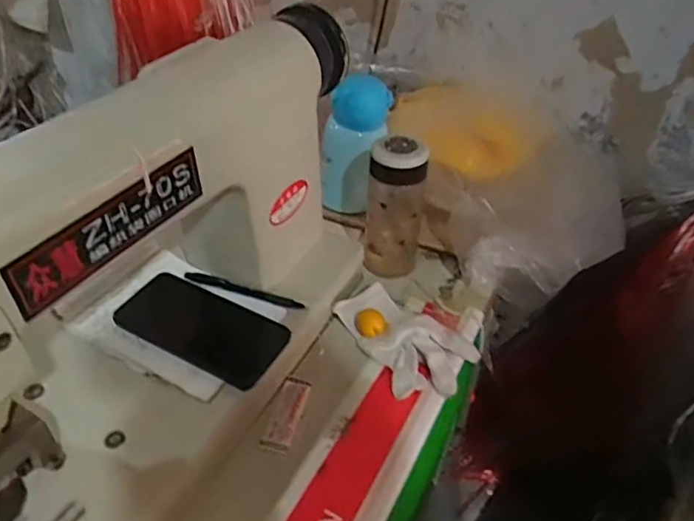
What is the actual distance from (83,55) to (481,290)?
49.28 inches

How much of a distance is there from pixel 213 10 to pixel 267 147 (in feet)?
1.784

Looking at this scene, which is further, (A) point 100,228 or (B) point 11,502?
(B) point 11,502

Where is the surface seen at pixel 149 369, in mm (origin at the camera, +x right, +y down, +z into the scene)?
(-184, 101, 532)

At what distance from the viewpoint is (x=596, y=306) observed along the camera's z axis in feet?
3.035

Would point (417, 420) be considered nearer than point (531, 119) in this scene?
Yes

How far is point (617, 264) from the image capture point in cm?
87.1

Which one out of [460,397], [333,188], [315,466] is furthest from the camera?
[333,188]

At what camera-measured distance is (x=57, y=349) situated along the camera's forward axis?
547mm

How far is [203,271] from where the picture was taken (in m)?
0.627

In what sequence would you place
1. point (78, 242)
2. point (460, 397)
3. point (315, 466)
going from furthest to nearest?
point (460, 397) → point (315, 466) → point (78, 242)

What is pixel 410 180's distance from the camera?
62.8 cm

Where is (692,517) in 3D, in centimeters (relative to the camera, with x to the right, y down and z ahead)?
(41.8, 31.1, 68.7)

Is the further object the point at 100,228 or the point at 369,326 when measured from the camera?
the point at 369,326

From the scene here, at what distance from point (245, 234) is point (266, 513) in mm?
259

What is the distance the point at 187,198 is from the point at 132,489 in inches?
9.13

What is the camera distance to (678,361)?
2.528 feet

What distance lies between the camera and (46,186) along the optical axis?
0.357m

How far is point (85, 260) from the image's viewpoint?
0.379 meters

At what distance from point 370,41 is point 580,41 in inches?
13.97

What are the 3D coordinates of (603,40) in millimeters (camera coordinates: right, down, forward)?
(381, -327, 845)

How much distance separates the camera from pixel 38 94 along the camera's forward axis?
1.560m

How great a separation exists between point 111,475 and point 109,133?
268 millimetres
